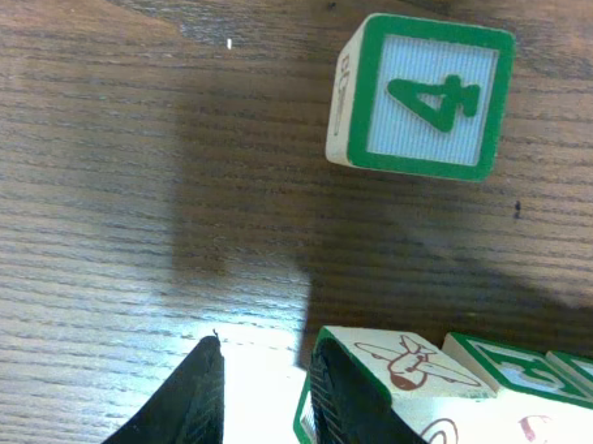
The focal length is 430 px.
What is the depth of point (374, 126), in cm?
8.2
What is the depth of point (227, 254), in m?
0.12
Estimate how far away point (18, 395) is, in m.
0.12
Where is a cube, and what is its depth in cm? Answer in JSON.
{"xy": [424, 70], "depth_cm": 8.1}
